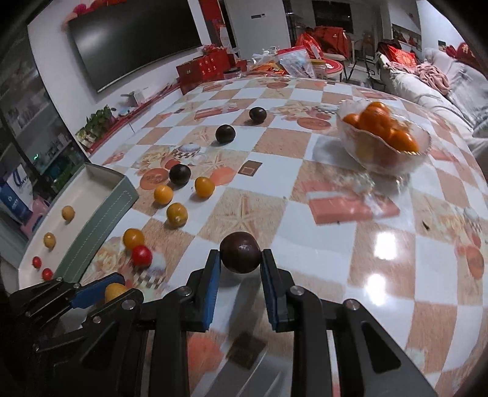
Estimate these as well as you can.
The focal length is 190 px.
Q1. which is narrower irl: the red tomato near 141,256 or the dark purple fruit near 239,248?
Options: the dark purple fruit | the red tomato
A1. the red tomato

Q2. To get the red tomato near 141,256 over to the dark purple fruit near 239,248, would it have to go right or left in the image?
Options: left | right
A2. right

